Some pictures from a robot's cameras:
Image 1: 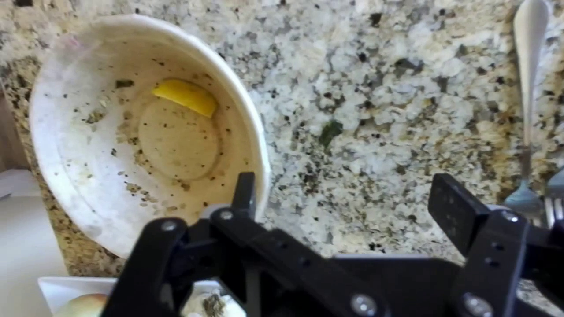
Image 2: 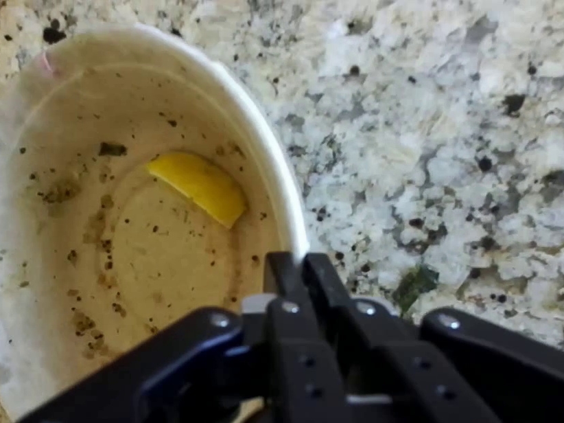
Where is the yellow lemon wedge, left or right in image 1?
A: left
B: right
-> A
